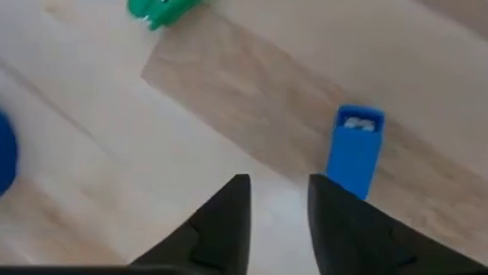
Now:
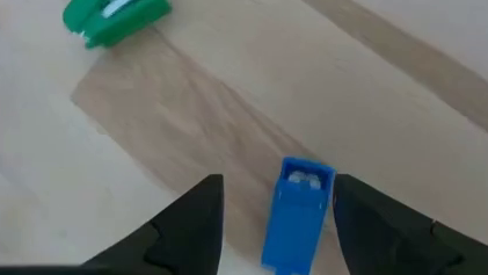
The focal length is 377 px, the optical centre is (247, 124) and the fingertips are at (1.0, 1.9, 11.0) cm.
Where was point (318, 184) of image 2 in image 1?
[372, 128]
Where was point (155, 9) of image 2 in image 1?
out of view
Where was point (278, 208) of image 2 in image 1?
[335, 151]
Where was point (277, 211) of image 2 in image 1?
[335, 154]
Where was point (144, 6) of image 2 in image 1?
out of view
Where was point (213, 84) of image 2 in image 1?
[264, 47]
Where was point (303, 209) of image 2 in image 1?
[359, 150]
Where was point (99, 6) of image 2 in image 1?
out of view
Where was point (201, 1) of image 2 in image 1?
out of view
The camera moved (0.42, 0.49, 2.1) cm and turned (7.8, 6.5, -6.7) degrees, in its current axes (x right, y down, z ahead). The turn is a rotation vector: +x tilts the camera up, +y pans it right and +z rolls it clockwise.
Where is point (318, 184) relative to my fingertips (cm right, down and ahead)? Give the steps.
Match in image 1: (372, 128)
Lens distortion: small
Corrected for the turn = (372, 128) rotated by (-7.8, -6.5, 6.7) degrees = (323, 191)
Parallax in y = 191 − 184 = 7 px, too small to triangulate
Depth by eye ≈ 11.8 cm
Right of the camera = (x − centre x) × depth ÷ focal length = (318 − 247) × 11.8 ÷ 377 = 2.2 cm
Down from the camera = (y − centre y) × depth ÷ focal length = (184 − 124) × 11.8 ÷ 377 = 1.9 cm
Offset = (right, down, depth) − fingertips = (2.2, 1.9, 11.8) − (1.0, 1.9, 11.0) = (1.2, 0.0, 0.8) cm
Between the fingers? maybe
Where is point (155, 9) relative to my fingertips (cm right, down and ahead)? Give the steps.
Match in image 1: out of view, so can't triangulate
Depth by eye ≈ 14.9 cm
Right of the camera = (x − centre x) × depth ÷ focal length = (155 − 247) × 14.9 ÷ 377 = -3.6 cm
Down from the camera = (y − centre y) × depth ÷ focal length = (9 − 124) × 14.9 ÷ 377 = -4.5 cm
Offset = (right, down, depth) − fingertips = (-3.6, -4.5, 14.9) − (1.0, 1.9, 11.0) = (-4.6, -6.4, 3.9) cm
Between the fingers? no
